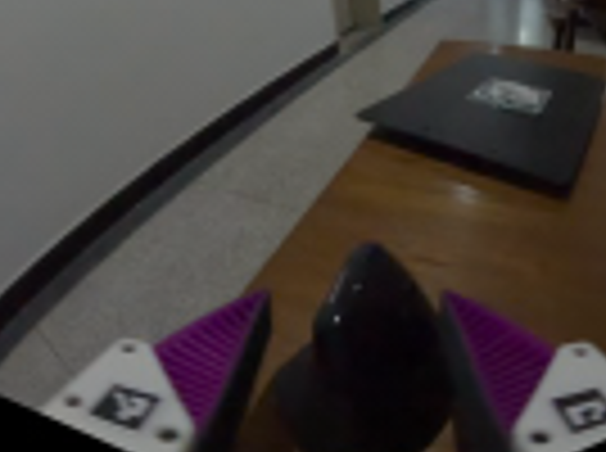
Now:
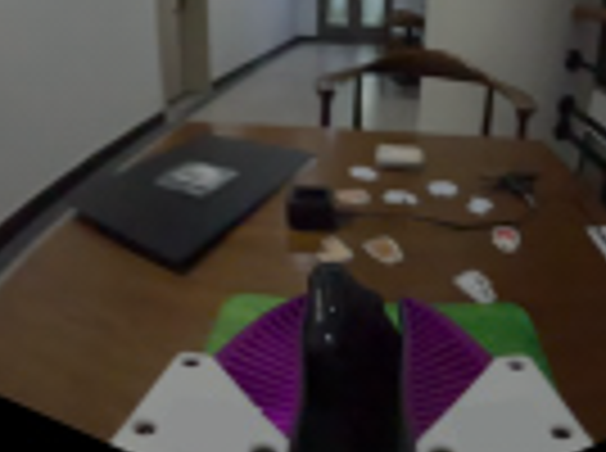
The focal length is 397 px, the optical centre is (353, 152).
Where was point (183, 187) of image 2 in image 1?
[509, 105]
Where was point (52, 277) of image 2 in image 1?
[385, 211]
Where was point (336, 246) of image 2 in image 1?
out of view
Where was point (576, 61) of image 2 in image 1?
out of view
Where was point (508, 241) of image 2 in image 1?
out of view
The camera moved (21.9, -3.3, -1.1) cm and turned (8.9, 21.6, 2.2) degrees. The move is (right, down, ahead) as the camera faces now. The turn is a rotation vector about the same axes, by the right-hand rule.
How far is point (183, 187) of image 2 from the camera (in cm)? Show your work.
Same point in image 1: (509, 105)
Lens distortion: too large to triangulate
Depth ≈ 46.9 cm
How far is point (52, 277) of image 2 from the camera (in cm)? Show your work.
Same point in image 1: (385, 211)
Lens distortion: too large to triangulate
Depth ≈ 29.4 cm
